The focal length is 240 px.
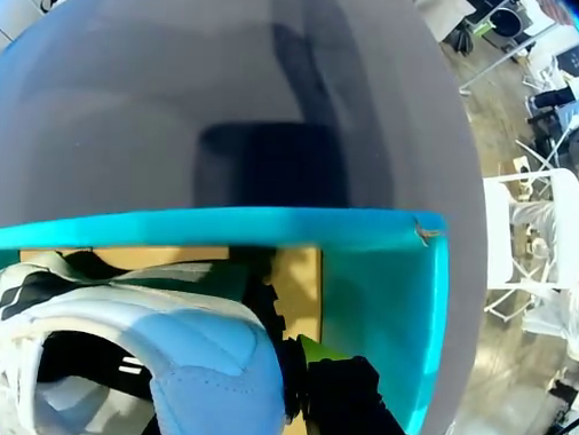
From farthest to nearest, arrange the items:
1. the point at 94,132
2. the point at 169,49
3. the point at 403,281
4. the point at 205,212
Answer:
the point at 169,49, the point at 94,132, the point at 403,281, the point at 205,212

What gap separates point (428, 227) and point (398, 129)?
208 millimetres

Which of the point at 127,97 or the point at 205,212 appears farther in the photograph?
the point at 127,97

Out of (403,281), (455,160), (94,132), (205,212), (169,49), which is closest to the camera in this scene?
(205,212)

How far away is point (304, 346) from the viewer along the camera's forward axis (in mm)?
93

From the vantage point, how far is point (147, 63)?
8.01 inches

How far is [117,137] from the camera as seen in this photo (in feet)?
0.626

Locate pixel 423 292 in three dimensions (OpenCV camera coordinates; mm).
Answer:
(45, 23, 68)

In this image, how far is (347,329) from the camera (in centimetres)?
13.5

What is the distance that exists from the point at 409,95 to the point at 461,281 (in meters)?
0.226

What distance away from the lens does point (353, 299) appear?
12.9cm

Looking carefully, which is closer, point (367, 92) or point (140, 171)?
point (140, 171)

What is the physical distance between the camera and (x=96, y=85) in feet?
0.632

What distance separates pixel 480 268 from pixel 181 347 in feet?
1.069

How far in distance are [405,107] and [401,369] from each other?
0.265 metres

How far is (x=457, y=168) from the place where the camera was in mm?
240

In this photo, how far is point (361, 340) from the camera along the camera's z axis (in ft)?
0.373

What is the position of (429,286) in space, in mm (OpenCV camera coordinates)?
(45, 21, 66)

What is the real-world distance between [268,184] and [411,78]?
0.780 feet

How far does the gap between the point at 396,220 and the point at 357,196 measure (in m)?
0.154

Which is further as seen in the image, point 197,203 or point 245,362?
point 197,203

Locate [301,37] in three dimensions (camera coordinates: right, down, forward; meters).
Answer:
(0.018, -0.217, 0.231)

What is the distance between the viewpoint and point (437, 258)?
2.55 inches
